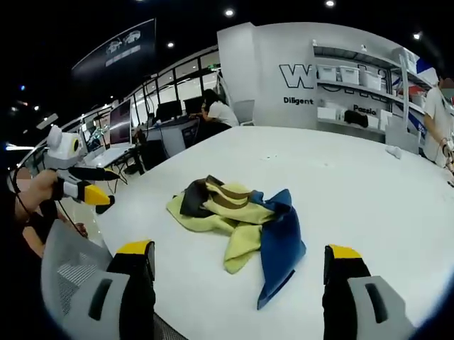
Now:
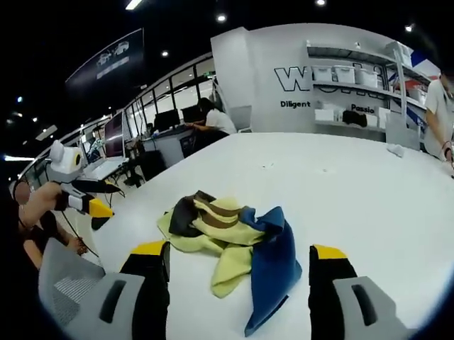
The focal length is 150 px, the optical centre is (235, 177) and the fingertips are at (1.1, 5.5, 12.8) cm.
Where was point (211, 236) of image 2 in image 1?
[223, 215]
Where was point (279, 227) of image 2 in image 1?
[287, 206]
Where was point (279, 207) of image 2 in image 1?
[287, 189]
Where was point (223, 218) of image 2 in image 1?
[234, 200]
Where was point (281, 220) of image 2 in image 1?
[289, 201]
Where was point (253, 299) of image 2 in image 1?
[264, 274]
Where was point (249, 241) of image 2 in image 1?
[259, 220]
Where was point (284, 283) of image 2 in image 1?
[291, 259]
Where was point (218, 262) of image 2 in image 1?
[230, 240]
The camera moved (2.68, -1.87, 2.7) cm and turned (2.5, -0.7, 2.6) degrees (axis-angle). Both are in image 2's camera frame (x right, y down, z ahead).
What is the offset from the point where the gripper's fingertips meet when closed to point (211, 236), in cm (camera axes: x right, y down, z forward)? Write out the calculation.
In image 1: (223, 215)
Lens distortion: small
Without the rotation = (223, 215) rotated by (-2.5, 0.7, -2.6) degrees = (227, 222)
Parallax in x = 227 - 211 = 16 px
Pixels from centre = 227 - 235 = -8 px
Depth = (focal length * move right - pixels from centre * move ahead) / parallax = (150 * 2.68 - (-8) * 2.7) / 16 = (402 - (-21.6)) / 16 = 423.6 / 16 = 26.5 cm
Right of the camera: about -4.5 cm
Down from the camera: about 11.1 cm
Offset = (right, down, depth) - fingertips = (-4.5, 11.1, 26.5) - (1.1, 5.5, 12.8) = (-5.6, 5.6, 13.7) cm
Between the fingers? no
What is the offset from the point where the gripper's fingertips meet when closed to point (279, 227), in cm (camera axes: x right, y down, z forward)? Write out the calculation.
In image 1: (287, 206)
Lens distortion: too large to triangulate
Depth: about 20.6 cm
Right of the camera: about 6.5 cm
Down from the camera: about 7.4 cm
Offset = (right, down, depth) - fingertips = (6.5, 7.4, 20.6) - (1.1, 5.5, 12.8) = (5.4, 1.9, 7.8) cm
Between the fingers? no
